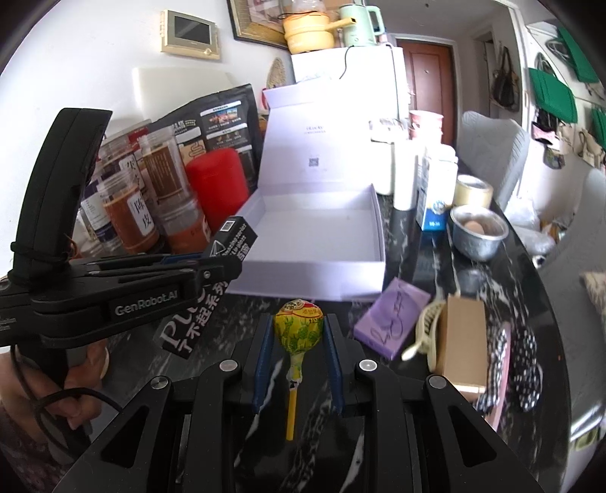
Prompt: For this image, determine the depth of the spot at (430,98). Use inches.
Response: approximately 100.2 inches

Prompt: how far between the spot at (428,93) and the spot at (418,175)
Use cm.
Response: approximately 369.0 centimetres

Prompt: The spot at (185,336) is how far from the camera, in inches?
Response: approximately 5.8 inches

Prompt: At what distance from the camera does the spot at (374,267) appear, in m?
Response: approximately 0.233 metres

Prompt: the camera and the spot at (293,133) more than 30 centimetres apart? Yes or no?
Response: yes

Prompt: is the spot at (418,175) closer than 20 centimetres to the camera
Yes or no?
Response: no

